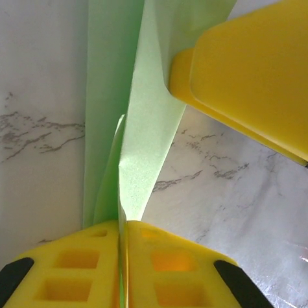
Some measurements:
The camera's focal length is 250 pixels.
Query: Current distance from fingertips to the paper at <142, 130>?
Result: 39 millimeters.
